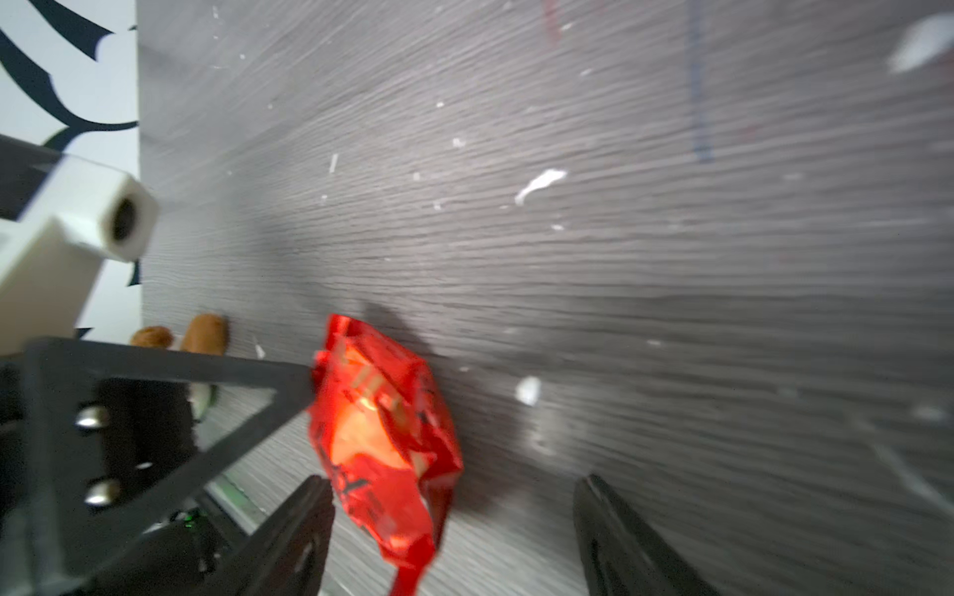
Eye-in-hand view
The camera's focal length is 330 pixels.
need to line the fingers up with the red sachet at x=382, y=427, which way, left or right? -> The answer is left.
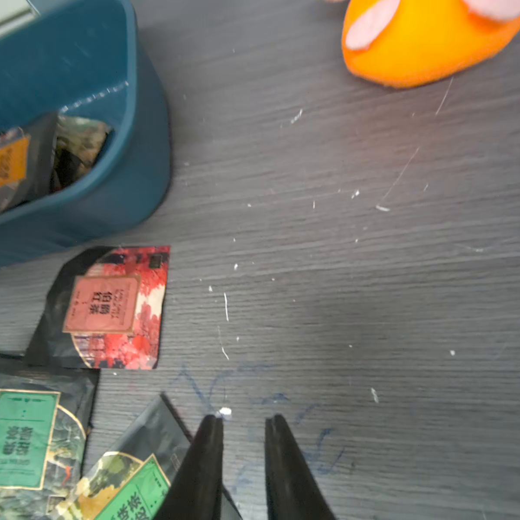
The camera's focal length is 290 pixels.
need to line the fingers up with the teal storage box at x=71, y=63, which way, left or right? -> The answer is left.
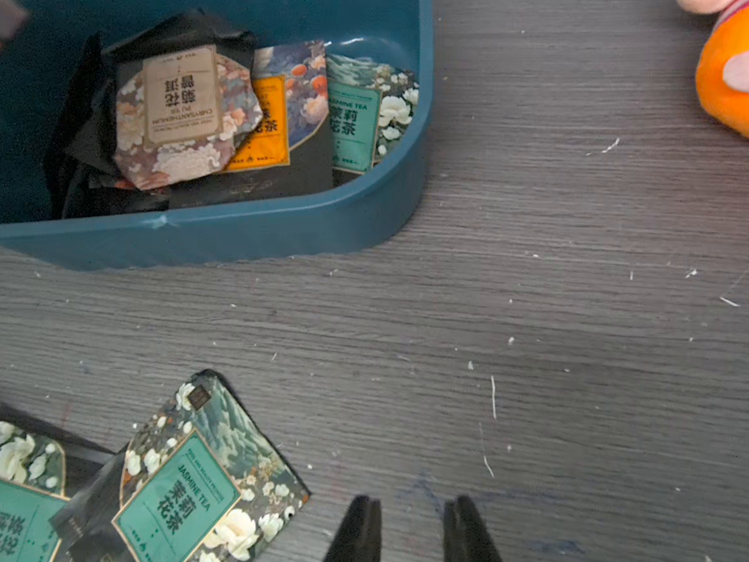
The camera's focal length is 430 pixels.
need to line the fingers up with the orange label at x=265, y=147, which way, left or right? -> The answer is left.
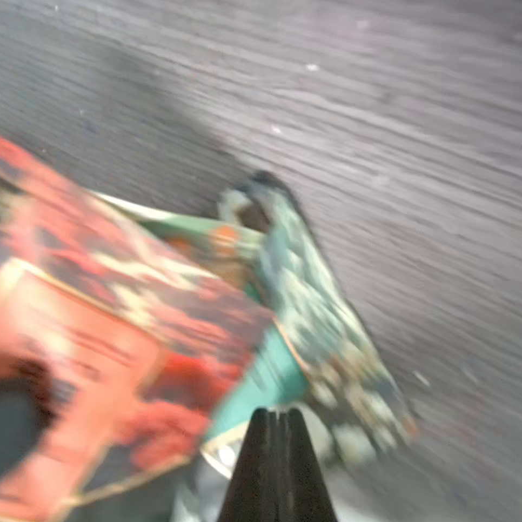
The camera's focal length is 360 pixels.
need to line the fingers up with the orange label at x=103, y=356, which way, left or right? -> The answer is left.
